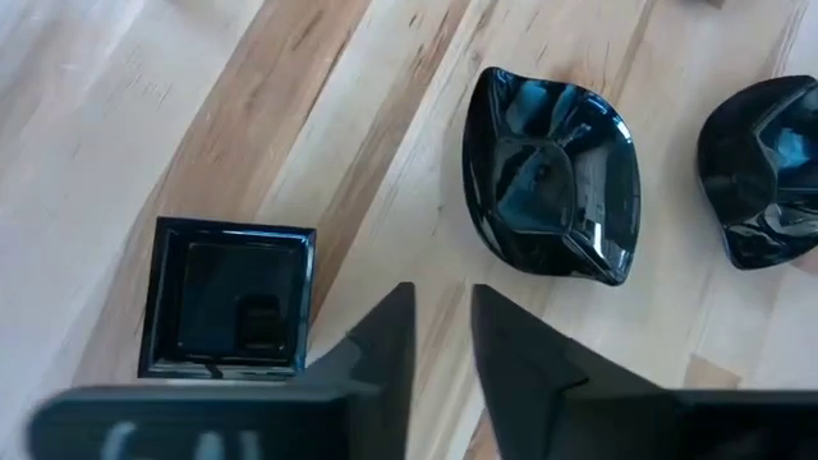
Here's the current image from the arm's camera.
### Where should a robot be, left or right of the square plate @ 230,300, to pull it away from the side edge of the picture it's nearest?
Right

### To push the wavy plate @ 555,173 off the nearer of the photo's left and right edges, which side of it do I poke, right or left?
Left

